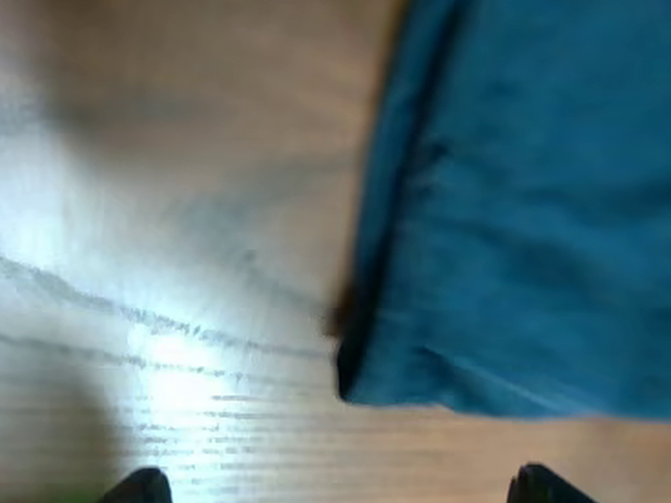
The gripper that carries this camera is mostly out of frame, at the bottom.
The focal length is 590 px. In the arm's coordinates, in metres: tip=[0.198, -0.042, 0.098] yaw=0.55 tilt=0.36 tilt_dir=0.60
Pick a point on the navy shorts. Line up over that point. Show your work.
Navy shorts: at (648, 177)
Where the gripper would land: (216, 253)
Offset right in the image ≈ 0.167 m
Offset up in the image ≈ 0.014 m
Image right, in the arm's axes = (cos(yaw), sin(yaw)) = (cos(0.55), sin(0.55)) = (0.853, 0.523)
Image up, in the arm's axes = (-sin(yaw), cos(yaw)) = (-0.523, 0.853)
Move = offset right · image right + offset up · image up = 0.167 · (0.853, 0.523) + 0.014 · (-0.523, 0.853) = (0.135, 0.099) m
Goal = tip + move = (0.198, -0.042) + (0.135, 0.099) = (0.333, 0.057) m
Distance to move = √(0.135² + 0.099²) = 0.167 m
Already lined up (within 0.02 m)? 0.167 ≥ 0.02, so no
